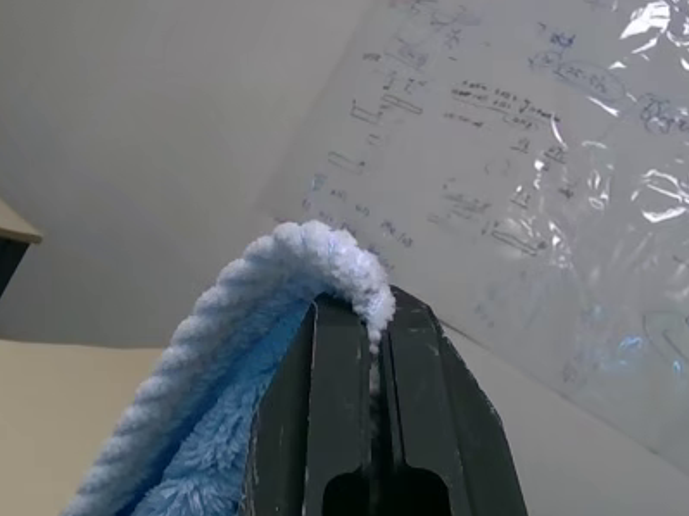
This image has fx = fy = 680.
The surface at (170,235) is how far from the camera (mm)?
~1418 mm.
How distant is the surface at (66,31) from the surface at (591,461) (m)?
~1.471 m.
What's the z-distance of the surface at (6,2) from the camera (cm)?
~170.1 cm.
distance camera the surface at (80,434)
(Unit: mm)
~763 mm.
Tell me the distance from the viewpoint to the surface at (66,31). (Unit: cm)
~160.9 cm.
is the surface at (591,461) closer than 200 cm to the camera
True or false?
True.
